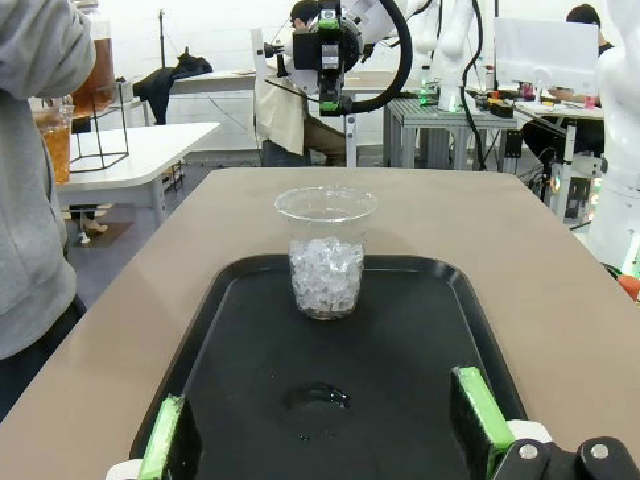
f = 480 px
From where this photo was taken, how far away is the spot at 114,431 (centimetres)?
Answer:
31.2 cm
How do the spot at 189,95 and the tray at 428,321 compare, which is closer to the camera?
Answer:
the tray at 428,321
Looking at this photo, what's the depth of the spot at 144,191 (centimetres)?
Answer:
101.6 cm
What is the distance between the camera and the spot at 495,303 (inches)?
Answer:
18.4 in
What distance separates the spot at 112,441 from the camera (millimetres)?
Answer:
304 mm
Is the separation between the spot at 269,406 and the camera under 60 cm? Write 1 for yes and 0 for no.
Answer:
1
